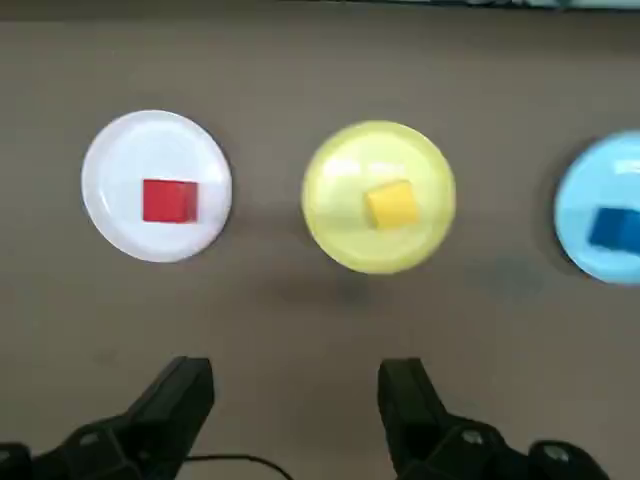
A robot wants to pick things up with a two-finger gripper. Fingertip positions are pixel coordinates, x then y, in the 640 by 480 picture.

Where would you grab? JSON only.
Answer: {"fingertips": [[360, 215], [418, 196]]}

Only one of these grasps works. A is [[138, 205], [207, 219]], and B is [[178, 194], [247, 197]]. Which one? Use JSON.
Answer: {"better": "A", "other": "finger_hits_object"}

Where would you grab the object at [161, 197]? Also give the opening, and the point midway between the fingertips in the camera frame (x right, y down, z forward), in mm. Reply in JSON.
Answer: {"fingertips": [[172, 236], [177, 164]], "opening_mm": 87, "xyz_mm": [-178, -52, 463]}

